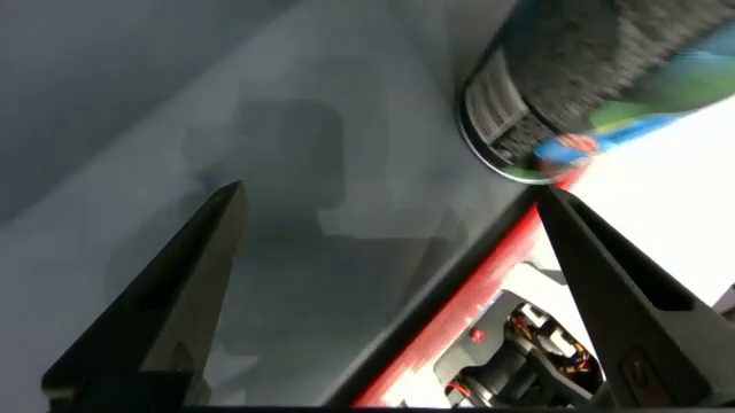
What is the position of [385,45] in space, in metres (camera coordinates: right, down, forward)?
(0.008, -0.078, 0.172)

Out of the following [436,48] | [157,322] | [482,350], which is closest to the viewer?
[157,322]

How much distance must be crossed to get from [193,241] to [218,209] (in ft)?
0.04

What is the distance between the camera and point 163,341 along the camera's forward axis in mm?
73

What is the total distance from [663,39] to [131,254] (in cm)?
18.0

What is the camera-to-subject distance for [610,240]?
100 millimetres

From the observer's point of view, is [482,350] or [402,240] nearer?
[402,240]

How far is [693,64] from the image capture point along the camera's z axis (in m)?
0.08

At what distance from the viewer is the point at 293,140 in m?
0.16

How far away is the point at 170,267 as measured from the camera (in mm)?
89

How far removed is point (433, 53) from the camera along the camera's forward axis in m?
0.17

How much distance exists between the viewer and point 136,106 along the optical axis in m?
0.16

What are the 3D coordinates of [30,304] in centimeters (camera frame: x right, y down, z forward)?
(-12.9, 3.5, 14.2)

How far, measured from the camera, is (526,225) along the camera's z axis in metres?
0.16

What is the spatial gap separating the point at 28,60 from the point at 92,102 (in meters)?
0.03

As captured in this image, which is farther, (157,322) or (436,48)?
(436,48)

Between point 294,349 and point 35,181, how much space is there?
0.13m

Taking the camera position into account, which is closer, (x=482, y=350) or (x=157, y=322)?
(x=157, y=322)

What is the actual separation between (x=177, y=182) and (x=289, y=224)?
1.97 inches

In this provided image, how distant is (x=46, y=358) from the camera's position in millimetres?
139

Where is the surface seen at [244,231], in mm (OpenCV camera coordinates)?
(-51, 7, 153)

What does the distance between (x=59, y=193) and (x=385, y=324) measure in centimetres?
14.3

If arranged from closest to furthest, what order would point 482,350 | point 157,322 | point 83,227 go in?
point 157,322, point 83,227, point 482,350
